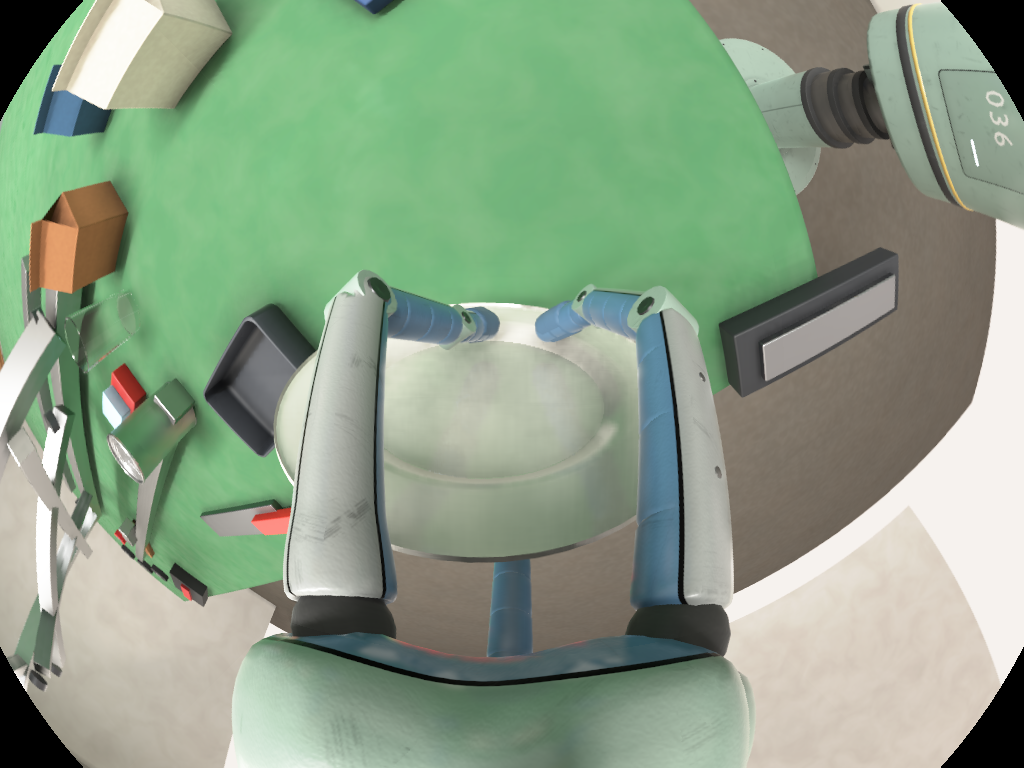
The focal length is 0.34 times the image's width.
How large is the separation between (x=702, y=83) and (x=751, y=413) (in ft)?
4.701

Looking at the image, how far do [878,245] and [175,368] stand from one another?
2086 millimetres

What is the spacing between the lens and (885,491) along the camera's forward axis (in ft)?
5.435

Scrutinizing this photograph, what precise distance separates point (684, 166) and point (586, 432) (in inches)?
7.51

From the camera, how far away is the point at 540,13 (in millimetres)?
126

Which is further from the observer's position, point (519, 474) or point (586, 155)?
point (586, 155)

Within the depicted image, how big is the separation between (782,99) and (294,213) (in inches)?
31.20

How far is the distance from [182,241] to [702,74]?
1.428ft

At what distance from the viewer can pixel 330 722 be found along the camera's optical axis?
0.017 m

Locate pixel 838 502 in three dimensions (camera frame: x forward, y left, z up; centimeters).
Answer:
(163.1, -239.5, -86.9)

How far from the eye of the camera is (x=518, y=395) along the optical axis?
13.5cm

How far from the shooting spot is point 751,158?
165mm

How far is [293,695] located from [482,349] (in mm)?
158

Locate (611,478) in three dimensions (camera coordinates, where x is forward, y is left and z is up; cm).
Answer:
(8.7, -2.6, -2.5)

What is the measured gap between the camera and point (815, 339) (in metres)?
0.197

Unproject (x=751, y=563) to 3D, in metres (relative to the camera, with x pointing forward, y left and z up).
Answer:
(1.933, -1.807, -1.354)

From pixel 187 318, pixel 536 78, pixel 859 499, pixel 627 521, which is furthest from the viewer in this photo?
pixel 859 499

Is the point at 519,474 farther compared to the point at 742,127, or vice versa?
the point at 742,127

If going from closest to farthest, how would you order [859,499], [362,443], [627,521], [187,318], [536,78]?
[362,443], [627,521], [536,78], [187,318], [859,499]

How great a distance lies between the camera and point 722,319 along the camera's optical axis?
0.755 ft

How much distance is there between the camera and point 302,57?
131 millimetres

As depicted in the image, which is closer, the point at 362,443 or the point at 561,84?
the point at 362,443

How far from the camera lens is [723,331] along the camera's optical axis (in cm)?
22.6
